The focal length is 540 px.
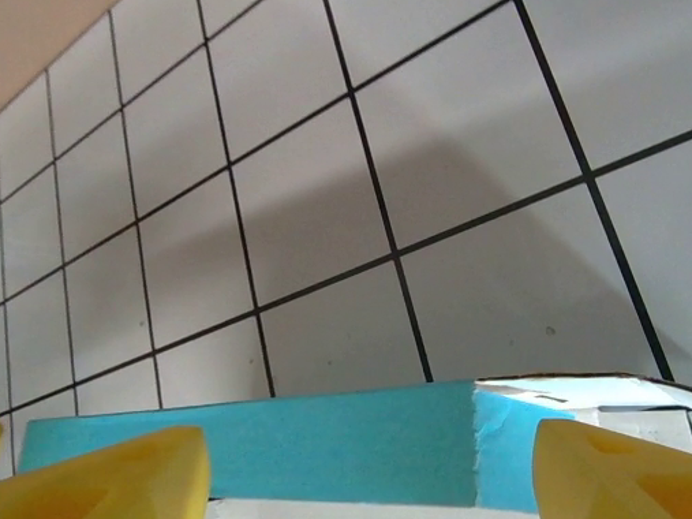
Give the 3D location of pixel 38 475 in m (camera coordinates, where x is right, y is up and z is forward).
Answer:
(-0.042, -0.030, 0.075)

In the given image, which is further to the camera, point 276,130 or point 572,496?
point 276,130

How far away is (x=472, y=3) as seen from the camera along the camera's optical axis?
0.891 feet

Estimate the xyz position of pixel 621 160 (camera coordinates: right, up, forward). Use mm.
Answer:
(117, 42, 225)

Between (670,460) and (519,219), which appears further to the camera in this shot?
(519,219)

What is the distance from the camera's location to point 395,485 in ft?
0.40

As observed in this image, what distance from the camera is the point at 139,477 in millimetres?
72

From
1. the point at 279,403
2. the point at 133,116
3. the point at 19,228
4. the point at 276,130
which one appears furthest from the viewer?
the point at 19,228

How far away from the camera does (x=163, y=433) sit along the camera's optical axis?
0.283 feet

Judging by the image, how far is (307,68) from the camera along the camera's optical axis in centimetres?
32.8

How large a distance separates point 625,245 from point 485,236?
6.1cm

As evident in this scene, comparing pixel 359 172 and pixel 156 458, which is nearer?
pixel 156 458

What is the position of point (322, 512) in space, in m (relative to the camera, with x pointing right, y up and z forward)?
(-0.012, -0.135, 0.289)

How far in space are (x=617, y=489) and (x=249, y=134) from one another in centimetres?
31.9

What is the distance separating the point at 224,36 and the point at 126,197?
0.14 metres

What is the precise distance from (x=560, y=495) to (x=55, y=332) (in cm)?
46.2

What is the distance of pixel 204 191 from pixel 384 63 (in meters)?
0.15

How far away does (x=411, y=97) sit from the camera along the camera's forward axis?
0.937 ft

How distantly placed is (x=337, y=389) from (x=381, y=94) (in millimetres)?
163

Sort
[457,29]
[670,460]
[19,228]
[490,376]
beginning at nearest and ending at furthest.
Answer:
[670,460] < [490,376] < [457,29] < [19,228]

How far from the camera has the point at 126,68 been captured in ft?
1.43

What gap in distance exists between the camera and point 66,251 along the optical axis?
1.491 ft

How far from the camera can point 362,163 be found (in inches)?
11.75
